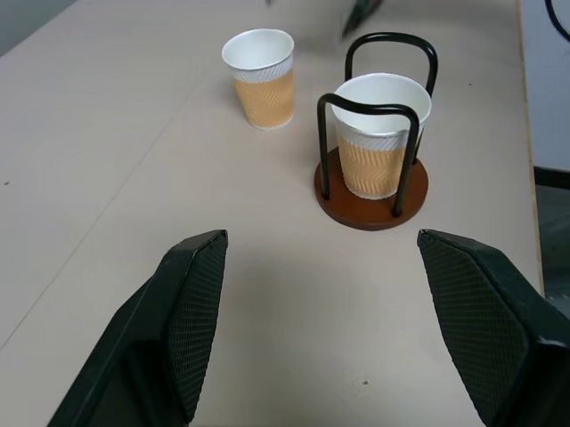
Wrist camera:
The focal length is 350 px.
- Measure how far the point at column 527, row 143 and the point at column 372, row 240 are from each other. Give it in cm. Tell me briefly.
- About 19.2 centimetres apart.
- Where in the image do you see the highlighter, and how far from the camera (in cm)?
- I don't see a highlighter.
- Can you see whether the point at column 492, row 252 or the point at column 84, row 286 is farther from the camera? Answer in a sentence.
- The point at column 84, row 286 is further.
- Point to the holder.
- column 371, row 190
